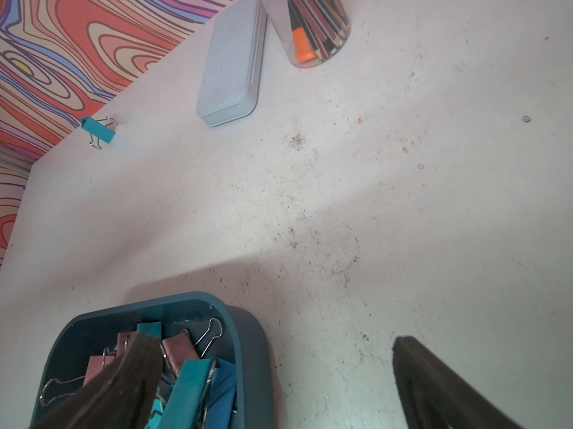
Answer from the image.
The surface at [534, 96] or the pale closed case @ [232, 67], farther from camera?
pale closed case @ [232, 67]
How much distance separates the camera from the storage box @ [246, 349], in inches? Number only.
6.9
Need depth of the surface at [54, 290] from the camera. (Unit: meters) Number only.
0.406
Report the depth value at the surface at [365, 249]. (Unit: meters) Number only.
0.213
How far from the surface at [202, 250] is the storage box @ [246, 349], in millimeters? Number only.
149
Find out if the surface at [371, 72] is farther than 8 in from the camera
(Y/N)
Y
